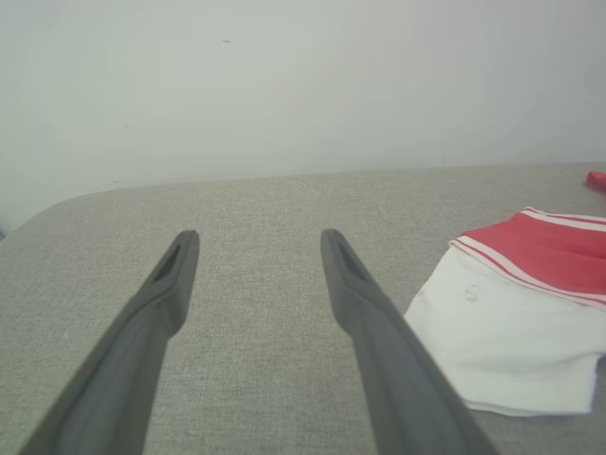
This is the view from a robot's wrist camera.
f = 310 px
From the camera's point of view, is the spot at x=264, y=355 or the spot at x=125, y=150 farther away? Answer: the spot at x=125, y=150
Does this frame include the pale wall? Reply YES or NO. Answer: YES
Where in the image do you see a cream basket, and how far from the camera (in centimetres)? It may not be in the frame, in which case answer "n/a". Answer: n/a
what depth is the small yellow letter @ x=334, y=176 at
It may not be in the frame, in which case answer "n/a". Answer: n/a
